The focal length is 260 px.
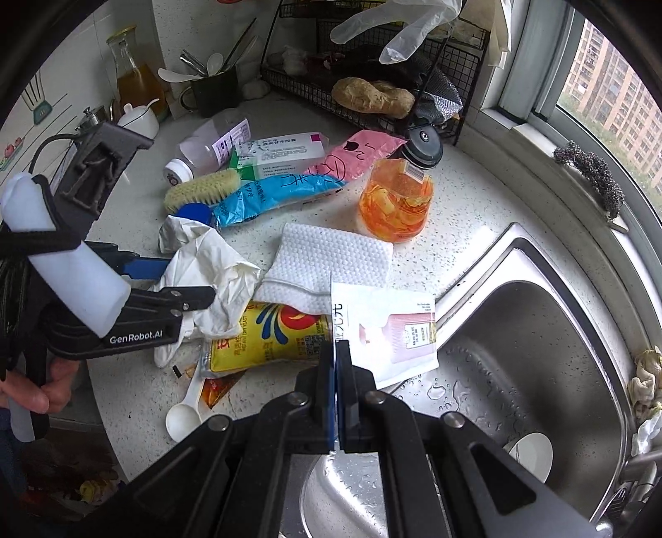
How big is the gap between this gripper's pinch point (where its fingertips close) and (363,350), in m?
0.017

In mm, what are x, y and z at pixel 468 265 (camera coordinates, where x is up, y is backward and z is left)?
(18, -216, -131)

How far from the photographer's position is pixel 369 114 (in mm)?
271

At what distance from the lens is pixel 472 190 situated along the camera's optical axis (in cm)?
27.3

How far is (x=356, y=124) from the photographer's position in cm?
29.9

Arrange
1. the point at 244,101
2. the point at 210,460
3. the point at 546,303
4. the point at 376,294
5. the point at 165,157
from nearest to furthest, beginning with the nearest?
the point at 210,460 → the point at 376,294 → the point at 546,303 → the point at 165,157 → the point at 244,101

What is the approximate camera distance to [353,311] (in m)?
0.137

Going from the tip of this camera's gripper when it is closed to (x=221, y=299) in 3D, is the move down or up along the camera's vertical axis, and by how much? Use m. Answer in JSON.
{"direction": "up", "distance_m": 0.025}

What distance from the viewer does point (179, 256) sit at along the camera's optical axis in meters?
0.166

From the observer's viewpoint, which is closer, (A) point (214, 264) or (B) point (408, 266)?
(A) point (214, 264)

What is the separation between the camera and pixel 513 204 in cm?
26.5

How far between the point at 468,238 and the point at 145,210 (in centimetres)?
38.0

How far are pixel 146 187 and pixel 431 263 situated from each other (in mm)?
372

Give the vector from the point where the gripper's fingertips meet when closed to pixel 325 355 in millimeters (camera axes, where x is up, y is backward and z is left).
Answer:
(5, 20, 4)

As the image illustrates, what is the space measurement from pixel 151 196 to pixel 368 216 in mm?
278

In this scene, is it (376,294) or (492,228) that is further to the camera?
(492,228)

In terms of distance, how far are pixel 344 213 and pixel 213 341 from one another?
166mm

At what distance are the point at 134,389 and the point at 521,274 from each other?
0.383 meters

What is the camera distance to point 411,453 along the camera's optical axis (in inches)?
2.03

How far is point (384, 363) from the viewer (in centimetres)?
14.2

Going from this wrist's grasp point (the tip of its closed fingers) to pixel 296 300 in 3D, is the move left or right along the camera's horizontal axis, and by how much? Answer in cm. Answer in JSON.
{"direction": "left", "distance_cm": 2.7}

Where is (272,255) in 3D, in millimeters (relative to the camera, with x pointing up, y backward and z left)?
(24, -213, 52)

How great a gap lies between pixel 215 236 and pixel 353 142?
0.570 ft

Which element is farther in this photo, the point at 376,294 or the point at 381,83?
the point at 381,83

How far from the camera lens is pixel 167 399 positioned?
0.488ft

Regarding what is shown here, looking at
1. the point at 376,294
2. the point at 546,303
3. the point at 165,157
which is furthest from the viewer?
the point at 165,157

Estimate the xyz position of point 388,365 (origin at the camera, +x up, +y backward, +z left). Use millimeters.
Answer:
(-49, -143, -34)
